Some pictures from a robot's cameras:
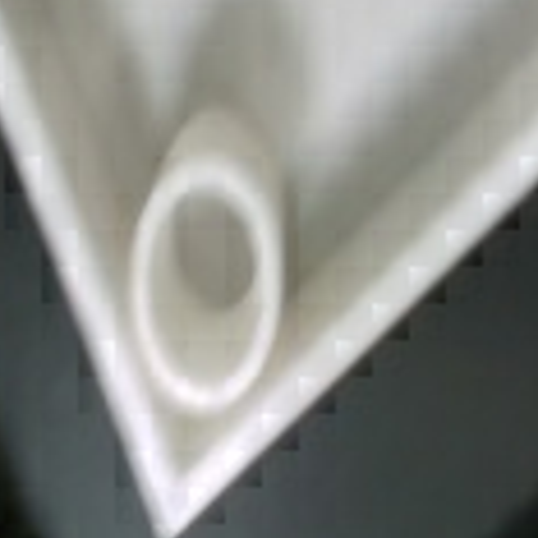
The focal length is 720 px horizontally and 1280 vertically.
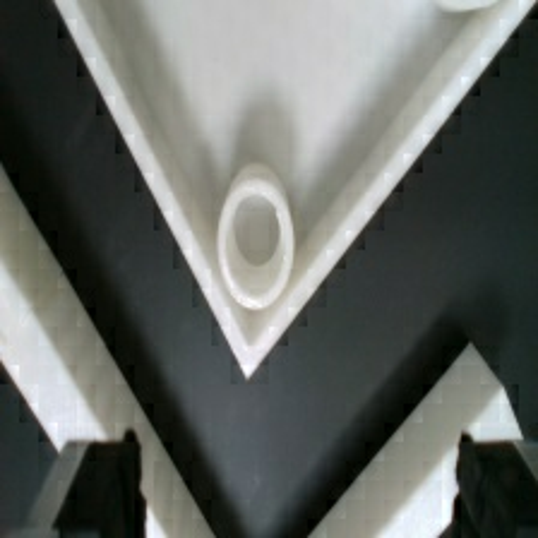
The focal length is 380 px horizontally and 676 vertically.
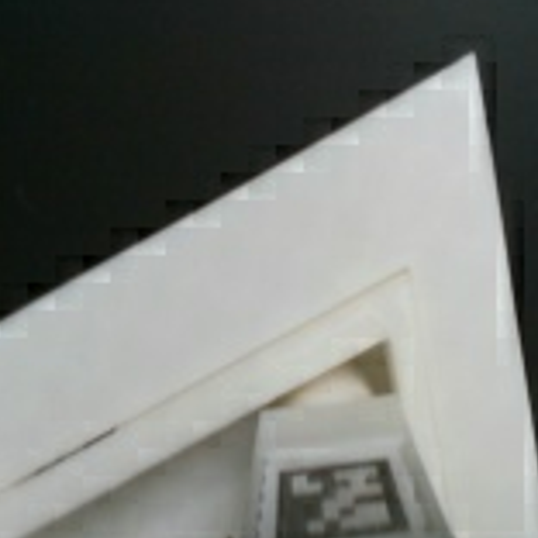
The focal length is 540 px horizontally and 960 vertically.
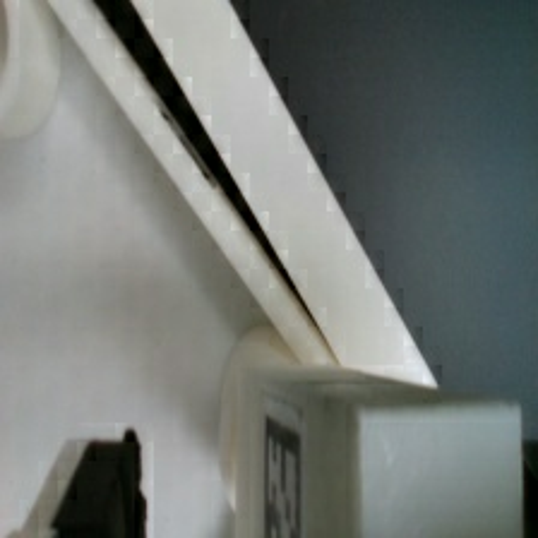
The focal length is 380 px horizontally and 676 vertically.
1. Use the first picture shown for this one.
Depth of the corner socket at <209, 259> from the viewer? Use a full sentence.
Relative to the camera, the corner socket at <209, 259> sits at a depth of 0.19 metres.
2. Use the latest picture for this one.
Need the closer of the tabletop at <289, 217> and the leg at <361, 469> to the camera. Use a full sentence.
Of the tabletop at <289, 217> and the leg at <361, 469>, the lower depth value goes to the leg.
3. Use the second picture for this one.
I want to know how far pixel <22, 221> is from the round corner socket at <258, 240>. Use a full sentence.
The round corner socket at <258, 240> lies at a distance from pixel <22, 221> of about 0.11 metres.
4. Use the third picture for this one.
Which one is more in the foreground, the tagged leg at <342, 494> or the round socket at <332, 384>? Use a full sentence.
Between the tagged leg at <342, 494> and the round socket at <332, 384>, the lens is nearest to the tagged leg.
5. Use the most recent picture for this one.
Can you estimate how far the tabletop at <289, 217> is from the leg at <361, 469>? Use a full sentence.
The vector from the leg at <361, 469> to the tabletop at <289, 217> has a length of 0.06 metres.
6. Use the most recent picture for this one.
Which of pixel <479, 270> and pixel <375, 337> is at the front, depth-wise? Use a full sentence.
Of the two, pixel <479, 270> and pixel <375, 337>, the one nearest the camera is pixel <375, 337>.
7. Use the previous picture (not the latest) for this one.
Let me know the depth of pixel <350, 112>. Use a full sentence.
The distance between the lens and pixel <350, 112> is 0.14 metres.
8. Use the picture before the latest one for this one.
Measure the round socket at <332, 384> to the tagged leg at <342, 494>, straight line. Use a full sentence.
From the round socket at <332, 384> to the tagged leg at <342, 494> it is 0.05 metres.
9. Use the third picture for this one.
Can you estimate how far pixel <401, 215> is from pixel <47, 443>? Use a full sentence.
From pixel <47, 443> to pixel <401, 215> it is 0.08 metres.
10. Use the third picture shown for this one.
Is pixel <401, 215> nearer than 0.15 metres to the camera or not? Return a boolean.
true
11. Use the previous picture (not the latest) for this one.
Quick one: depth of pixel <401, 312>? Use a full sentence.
The z-distance from the camera to pixel <401, 312> is 0.12 metres.
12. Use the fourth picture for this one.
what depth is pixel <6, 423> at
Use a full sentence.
The distance from the camera to pixel <6, 423> comes out to 0.14 metres.
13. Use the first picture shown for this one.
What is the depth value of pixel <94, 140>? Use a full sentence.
The camera sees pixel <94, 140> at a depth of 0.17 metres.
